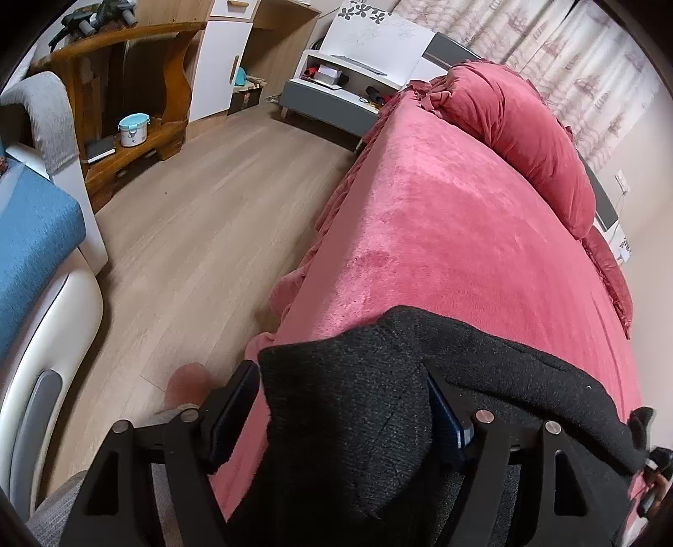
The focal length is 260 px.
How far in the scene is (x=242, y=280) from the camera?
607 millimetres

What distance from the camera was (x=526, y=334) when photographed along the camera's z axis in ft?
0.499

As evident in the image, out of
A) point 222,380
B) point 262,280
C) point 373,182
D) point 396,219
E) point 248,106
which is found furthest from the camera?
point 248,106

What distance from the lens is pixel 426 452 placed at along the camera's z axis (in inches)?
2.96

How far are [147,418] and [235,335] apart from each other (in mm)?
270

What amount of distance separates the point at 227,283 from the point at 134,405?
1.180 feet

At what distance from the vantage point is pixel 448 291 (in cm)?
14.7

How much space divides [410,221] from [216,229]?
2.039 ft

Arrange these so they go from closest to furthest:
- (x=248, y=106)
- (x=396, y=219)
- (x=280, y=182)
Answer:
(x=396, y=219)
(x=280, y=182)
(x=248, y=106)

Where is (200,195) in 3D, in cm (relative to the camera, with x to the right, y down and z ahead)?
(-42.0, -30.4, 69.6)

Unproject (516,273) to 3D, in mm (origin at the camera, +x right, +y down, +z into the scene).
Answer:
(164, -17, 192)

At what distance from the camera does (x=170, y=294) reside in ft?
1.684

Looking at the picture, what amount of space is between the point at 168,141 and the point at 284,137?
0.573 m

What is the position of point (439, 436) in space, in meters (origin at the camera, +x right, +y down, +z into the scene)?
(0.037, 0.050, 0.075)

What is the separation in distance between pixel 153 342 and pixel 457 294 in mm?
555

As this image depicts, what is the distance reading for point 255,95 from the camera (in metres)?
1.109

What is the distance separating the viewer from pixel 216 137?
0.893 metres

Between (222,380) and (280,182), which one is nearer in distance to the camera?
(222,380)

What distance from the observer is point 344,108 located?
1.004m

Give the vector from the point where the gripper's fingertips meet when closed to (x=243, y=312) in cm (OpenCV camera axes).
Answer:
(-20.6, 1.1, 43.5)

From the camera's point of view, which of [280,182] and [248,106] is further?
[248,106]

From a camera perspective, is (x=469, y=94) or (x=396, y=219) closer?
(x=396, y=219)

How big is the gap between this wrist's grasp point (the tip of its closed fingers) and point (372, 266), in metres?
0.057

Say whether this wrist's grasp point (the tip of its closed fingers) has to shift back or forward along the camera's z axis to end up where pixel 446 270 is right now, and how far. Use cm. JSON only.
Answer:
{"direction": "forward", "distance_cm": 2.7}

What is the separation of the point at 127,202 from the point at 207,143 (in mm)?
449

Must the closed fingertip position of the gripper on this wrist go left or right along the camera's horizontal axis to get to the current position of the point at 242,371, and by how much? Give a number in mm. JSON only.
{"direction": "left", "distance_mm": 37}

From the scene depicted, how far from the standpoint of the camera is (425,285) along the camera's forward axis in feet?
0.475
